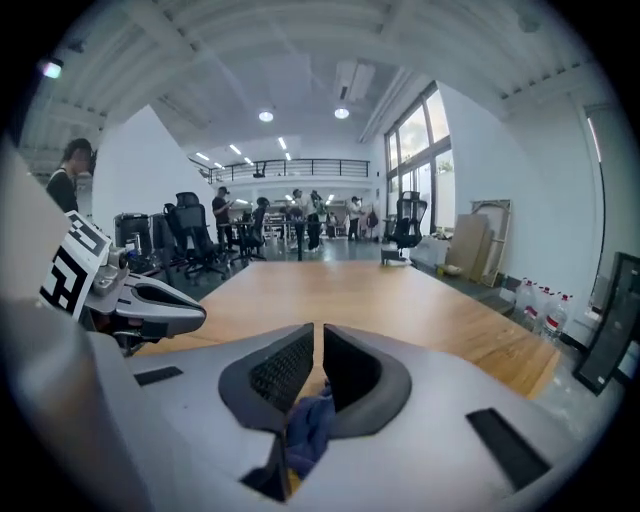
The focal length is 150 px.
greater camera distance (the spot at <403, 281>, the spot at <414, 160>): spot at <414, 160>
the spot at <336, 151> depth from viewpoint (feet): 18.5
nearer to lens (the spot at <250, 187> / the spot at <308, 118>): spot at <308, 118>
the spot at <395, 165> / the spot at <403, 281> distance (feet): 17.9
depth of the spot at <384, 154> (feet): 16.3
